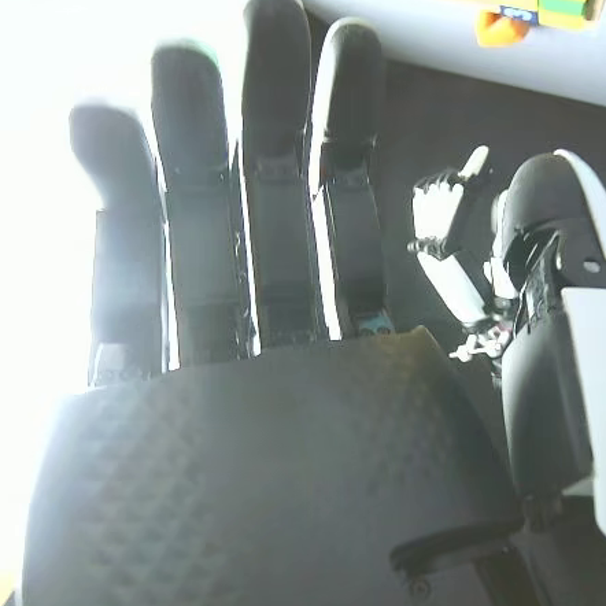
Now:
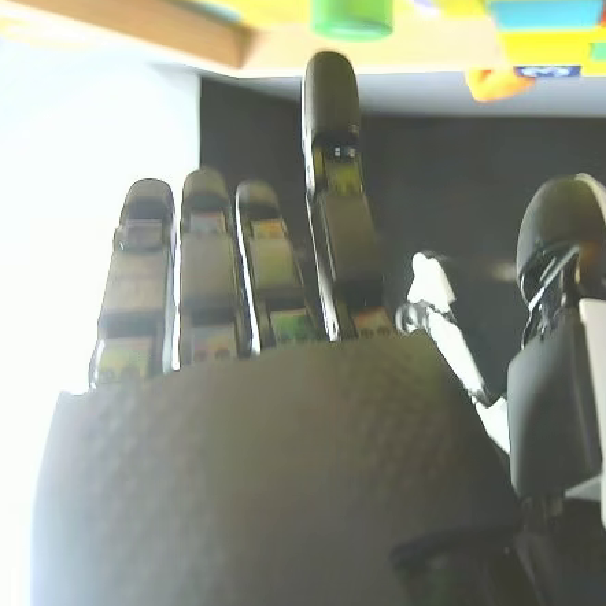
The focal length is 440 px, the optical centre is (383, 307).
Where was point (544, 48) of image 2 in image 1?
out of view
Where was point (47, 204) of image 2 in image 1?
[141, 53]
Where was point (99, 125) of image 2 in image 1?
[191, 3]
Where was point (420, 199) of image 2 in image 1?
[421, 142]
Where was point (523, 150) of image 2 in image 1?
[514, 119]
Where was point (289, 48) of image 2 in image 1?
out of view
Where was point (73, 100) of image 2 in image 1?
out of view
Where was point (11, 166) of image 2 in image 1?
[124, 15]
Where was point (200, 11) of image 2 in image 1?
out of view
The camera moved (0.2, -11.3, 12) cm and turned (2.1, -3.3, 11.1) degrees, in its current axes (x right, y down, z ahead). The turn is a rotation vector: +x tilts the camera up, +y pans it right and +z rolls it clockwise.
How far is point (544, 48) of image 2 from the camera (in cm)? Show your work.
Match in image 1: out of view, so can't triangulate
Depth by eye ~ 14.6 cm
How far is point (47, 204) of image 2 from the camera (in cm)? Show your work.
Match in image 1: (141, 53)
Lens distortion: too large to triangulate
Depth by eye ~ 34.1 cm
